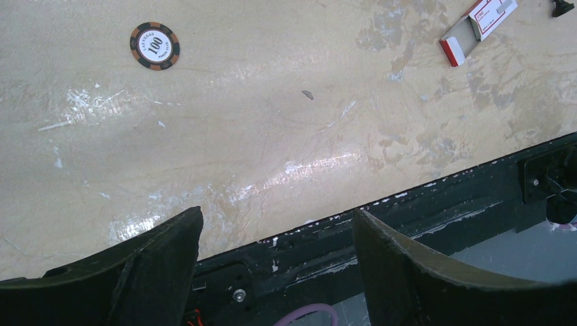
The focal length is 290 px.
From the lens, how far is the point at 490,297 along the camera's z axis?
0.048 meters

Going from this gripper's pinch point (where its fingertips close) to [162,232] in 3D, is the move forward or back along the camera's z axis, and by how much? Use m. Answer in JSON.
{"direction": "back", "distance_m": 0.043}

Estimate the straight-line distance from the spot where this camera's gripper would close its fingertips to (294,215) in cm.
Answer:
18.2

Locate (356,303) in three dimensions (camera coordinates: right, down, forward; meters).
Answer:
(0.079, 0.174, 0.366)

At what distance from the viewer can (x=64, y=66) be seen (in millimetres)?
237

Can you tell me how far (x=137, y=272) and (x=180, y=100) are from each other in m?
0.215

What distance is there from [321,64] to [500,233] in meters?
0.366

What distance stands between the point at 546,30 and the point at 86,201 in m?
0.594

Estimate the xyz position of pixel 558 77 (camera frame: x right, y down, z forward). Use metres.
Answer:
(0.388, -0.129, 0.422)

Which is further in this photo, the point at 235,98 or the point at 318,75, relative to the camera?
the point at 318,75

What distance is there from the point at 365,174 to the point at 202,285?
0.217 metres

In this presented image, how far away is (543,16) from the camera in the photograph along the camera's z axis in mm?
392

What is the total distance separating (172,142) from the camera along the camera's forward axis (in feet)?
0.898

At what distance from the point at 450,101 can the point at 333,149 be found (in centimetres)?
17.0

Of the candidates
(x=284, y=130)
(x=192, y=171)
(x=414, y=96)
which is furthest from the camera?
(x=414, y=96)

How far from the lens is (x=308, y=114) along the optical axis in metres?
0.311

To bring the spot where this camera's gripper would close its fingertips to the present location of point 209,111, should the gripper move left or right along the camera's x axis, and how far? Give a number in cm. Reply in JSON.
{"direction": "left", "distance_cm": 7.2}

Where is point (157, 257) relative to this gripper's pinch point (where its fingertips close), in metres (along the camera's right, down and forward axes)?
(-0.037, 0.006, -0.052)

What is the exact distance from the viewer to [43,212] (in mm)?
251

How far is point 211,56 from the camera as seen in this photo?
271 millimetres

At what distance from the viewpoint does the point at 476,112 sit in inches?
15.15

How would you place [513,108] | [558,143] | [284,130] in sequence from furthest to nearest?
1. [558,143]
2. [513,108]
3. [284,130]

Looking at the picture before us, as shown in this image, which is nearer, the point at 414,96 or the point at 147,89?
the point at 147,89

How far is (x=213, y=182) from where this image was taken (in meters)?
0.292

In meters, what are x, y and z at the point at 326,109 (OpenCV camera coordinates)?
(0.037, -0.061, 0.317)

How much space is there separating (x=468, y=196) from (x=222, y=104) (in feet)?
1.144
